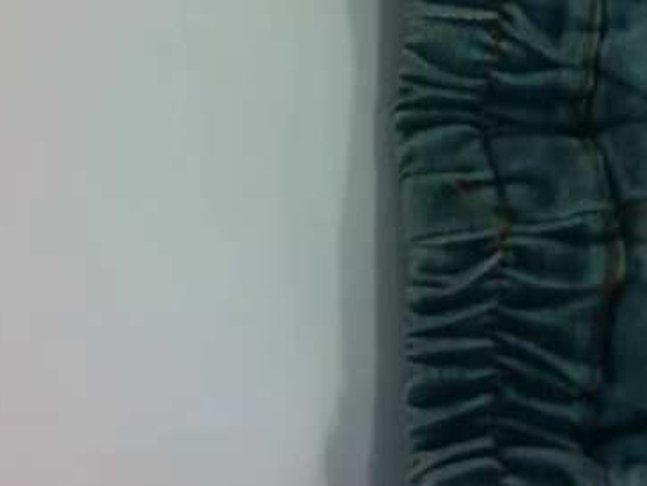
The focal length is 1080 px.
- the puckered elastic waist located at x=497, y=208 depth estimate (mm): 218
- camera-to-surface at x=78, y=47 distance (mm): 189
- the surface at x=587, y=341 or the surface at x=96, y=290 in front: surface at x=96, y=290
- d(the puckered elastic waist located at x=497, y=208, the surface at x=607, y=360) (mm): 39
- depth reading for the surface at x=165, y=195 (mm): 195
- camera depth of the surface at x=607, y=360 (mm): 222
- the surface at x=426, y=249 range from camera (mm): 215
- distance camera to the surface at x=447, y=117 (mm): 222
